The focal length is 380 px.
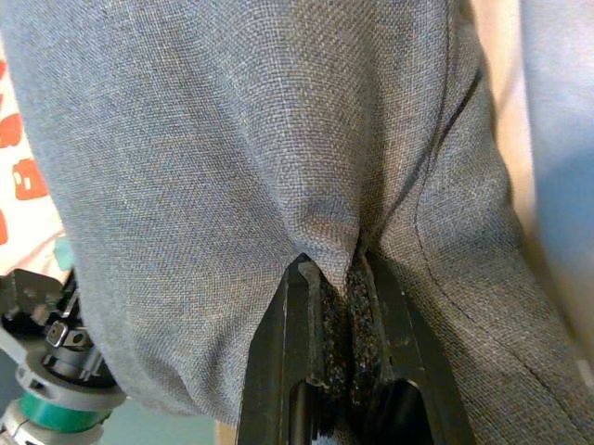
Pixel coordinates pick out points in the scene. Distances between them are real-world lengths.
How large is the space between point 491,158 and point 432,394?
0.230 feet

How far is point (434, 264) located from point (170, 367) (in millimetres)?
91

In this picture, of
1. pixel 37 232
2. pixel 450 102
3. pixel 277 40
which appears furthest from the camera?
pixel 37 232

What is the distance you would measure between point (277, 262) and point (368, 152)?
0.130 feet

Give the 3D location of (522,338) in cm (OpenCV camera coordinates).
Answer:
(5.3, 2.8, 8.9)

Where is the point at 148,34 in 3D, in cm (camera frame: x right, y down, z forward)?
(-3.8, -4.6, 9.3)

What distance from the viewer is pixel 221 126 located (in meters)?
0.096

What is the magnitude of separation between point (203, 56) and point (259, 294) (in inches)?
2.54

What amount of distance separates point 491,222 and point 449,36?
0.049 metres

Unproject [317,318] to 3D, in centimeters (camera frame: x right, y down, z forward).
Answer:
(0.4, 2.0, 7.5)

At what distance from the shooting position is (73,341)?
0.703 feet

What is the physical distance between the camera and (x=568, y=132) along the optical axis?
0.105m

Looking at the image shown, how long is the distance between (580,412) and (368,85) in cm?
8.8

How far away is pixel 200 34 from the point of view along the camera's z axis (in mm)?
88

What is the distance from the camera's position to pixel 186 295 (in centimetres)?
11.4

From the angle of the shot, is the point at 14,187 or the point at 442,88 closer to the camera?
the point at 442,88

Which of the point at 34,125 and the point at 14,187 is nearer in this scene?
the point at 34,125

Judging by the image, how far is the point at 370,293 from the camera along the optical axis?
0.264 ft

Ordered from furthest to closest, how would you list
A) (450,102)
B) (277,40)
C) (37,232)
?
(37,232)
(450,102)
(277,40)

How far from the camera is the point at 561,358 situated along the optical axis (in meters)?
0.088

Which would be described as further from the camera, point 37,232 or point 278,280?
point 37,232

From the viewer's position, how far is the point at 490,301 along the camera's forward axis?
95 millimetres

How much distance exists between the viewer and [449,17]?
93mm
